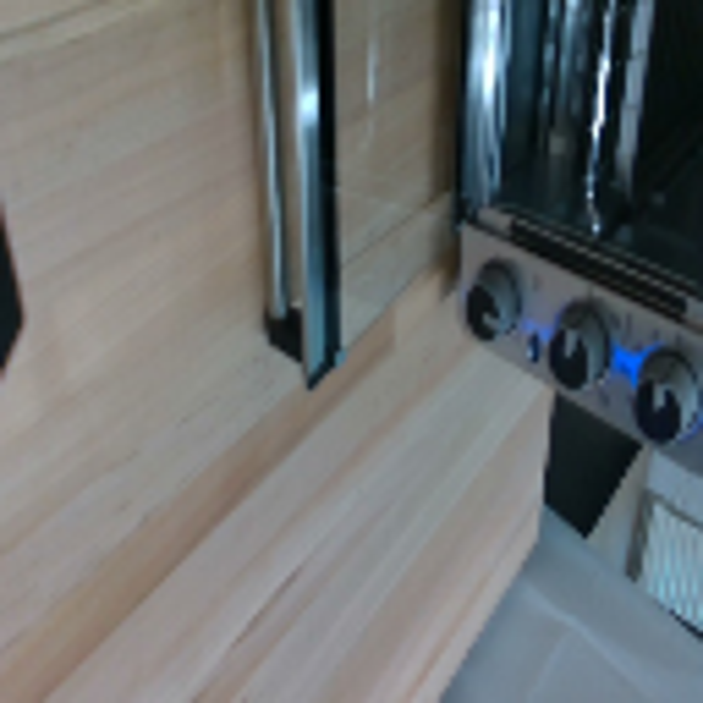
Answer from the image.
> How far away from the viewer does pixel x=502, y=606 sit?
A: 84.9 centimetres
B: 53.7 centimetres
C: 21.5 centimetres
D: 34.0 centimetres
A
> How far away from the viewer does pixel x=90, y=205 sit?
A: 29.5 centimetres
B: 19.9 centimetres
A
> How far away from the viewer does pixel x=359, y=562 sit?
A: 110.3 centimetres
B: 13.1 centimetres
C: 54.2 centimetres
D: 26.6 centimetres
C
> How far away from the viewer does pixel x=282, y=140 sit?
A: 57.2 centimetres
B: 11.9 centimetres
C: 33.9 centimetres
D: 20.0 centimetres
C
> How far away from the viewer does pixel x=123, y=332 sit?
A: 15.1 centimetres
B: 32.3 centimetres
B
